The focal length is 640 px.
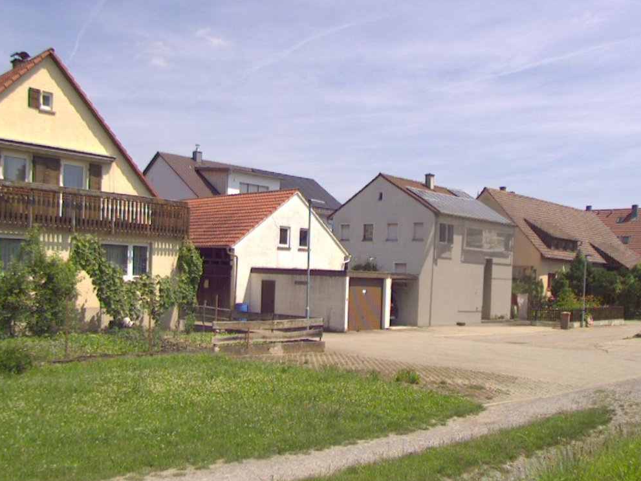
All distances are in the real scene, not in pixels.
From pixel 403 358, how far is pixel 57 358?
8661 millimetres

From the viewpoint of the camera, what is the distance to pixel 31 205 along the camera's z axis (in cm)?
1898

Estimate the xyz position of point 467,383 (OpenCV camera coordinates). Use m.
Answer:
(2.89, 2.73, 12.85)

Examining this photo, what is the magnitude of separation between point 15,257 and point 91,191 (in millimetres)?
3528

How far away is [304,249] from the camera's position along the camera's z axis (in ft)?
111

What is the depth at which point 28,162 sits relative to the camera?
838 inches

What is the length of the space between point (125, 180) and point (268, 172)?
30.7 meters

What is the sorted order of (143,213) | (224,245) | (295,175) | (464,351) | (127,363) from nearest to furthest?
(127,363), (464,351), (143,213), (224,245), (295,175)

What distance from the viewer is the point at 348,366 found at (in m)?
14.5

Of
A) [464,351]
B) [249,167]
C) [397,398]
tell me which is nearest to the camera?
[397,398]

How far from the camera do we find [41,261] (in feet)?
59.0

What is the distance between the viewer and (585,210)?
73971 millimetres

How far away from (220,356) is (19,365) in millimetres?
4819

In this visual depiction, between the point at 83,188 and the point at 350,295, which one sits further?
the point at 350,295

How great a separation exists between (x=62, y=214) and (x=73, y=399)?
15116mm

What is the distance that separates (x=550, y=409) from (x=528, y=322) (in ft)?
93.4

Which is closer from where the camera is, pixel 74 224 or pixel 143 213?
pixel 74 224

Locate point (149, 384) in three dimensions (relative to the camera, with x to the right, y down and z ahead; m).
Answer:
(-2.75, 2.23, 10.02)

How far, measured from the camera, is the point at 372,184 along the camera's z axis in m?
46.3

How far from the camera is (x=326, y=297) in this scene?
2761 centimetres

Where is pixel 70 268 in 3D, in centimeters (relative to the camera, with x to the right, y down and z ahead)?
(-760, 81, 1895)

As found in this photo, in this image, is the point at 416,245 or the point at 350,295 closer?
the point at 350,295

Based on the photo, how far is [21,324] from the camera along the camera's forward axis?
1893cm
